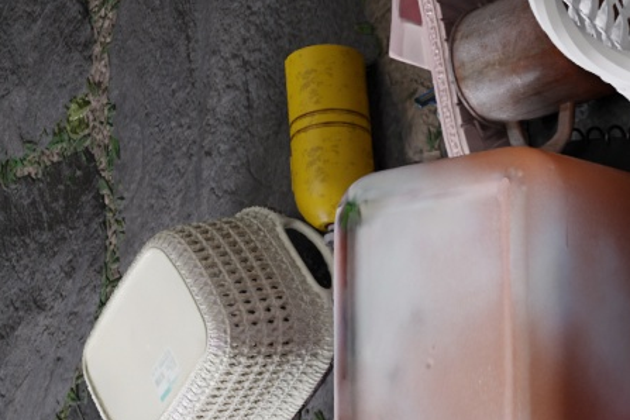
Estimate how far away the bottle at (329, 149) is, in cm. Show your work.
Edge pixels: (314, 44), (328, 229)
True size ≈ 15.8 cm
Size in pixels = sqrt((328 - 314)^2 + (229 - 44)^2) = 186 px
Focal length ≈ 1290 px
Distance = focal length * true size / size in pixels = 1290 * 15.8 / 186 = 109.6 cm
